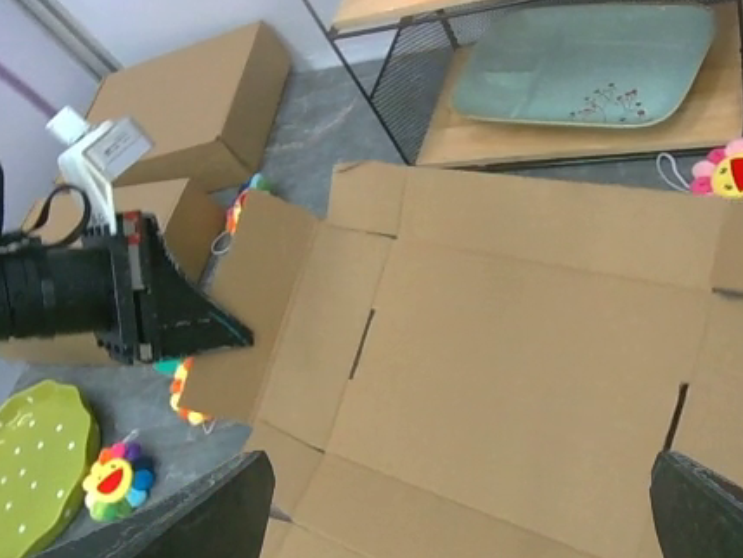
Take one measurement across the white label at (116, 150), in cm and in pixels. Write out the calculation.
True span ≈ 3.6 cm
Edges: (97, 169), (138, 130)
Span in the image = √((138 − 97)² + (169 − 130)²) = 57 px
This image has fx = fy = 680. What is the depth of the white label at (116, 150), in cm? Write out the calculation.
Depth = focal length × true span / span in the image = 680 × 3.6 / 57 = 42.9 cm
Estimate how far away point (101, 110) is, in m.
0.834
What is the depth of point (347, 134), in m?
0.714
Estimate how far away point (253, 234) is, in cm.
50.7
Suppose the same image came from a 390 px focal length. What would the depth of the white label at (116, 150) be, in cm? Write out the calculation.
Depth = focal length × true span / span in the image = 390 × 3.6 / 57 = 24.6 cm
